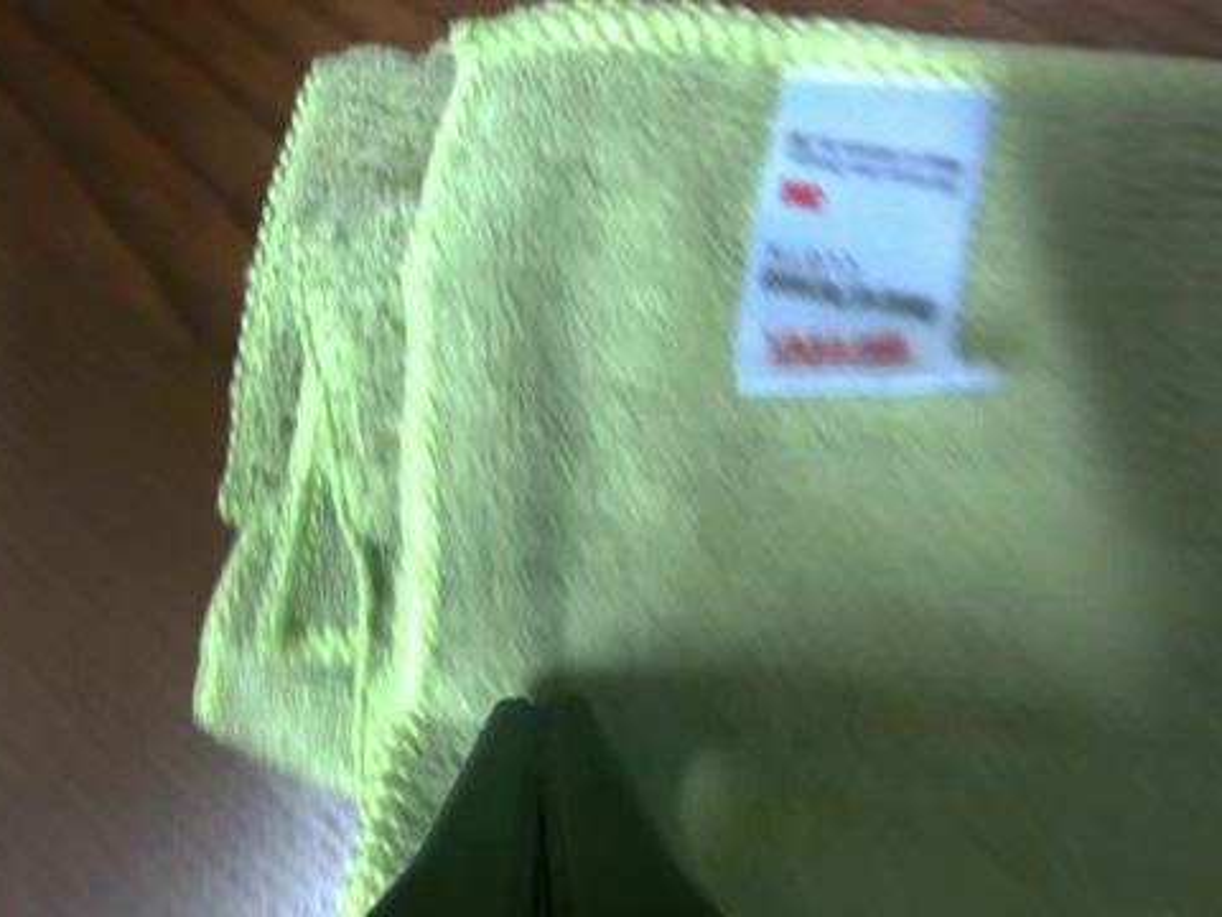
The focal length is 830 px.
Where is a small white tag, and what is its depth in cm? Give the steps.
Position in the image: (856, 263)
Edge pixels: (865, 82), (865, 393)
Size in pixels = 393 - 82 = 311 px
True size: about 4.7 cm
Distance = focal length * true size / size in pixels = 830 * 4.7 / 311 = 12.5 cm
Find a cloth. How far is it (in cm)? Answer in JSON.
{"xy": [940, 632], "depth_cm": 11.2}
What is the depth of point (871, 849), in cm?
11.0
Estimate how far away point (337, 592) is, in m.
0.132
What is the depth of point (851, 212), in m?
0.121
